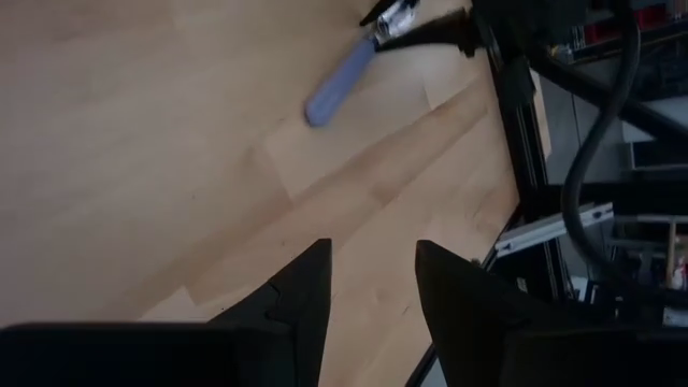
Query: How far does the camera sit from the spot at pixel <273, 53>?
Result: about 21.8 centimetres
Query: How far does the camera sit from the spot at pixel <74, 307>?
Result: about 14.7 centimetres
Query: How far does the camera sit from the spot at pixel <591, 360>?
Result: about 4.1 centimetres
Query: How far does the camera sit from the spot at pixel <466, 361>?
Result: about 7.2 centimetres
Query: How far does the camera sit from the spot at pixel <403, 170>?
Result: about 31.4 centimetres
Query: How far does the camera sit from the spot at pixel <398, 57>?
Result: about 31.0 centimetres
